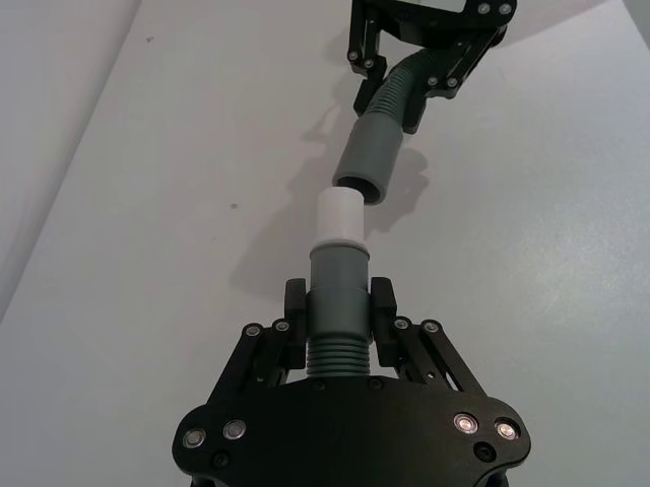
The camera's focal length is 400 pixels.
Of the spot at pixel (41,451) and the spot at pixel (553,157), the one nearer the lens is the spot at pixel (41,451).
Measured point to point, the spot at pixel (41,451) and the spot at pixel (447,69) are 12.4 inches apart.
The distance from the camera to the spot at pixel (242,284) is 11.5 inches.
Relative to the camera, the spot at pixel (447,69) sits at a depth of 7.5 inches.
